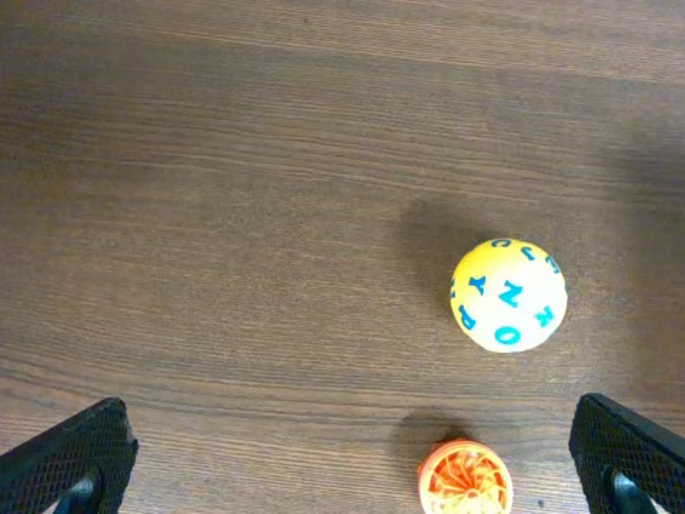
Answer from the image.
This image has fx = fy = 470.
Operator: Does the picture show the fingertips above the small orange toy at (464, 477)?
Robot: yes
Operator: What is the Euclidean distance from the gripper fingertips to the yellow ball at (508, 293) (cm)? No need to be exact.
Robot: 17
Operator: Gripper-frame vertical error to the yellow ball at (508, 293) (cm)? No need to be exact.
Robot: down: 5
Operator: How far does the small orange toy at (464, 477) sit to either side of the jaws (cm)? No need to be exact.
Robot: right: 6
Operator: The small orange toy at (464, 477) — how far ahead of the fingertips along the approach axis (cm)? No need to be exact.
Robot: 11
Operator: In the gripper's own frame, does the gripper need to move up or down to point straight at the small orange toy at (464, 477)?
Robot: down
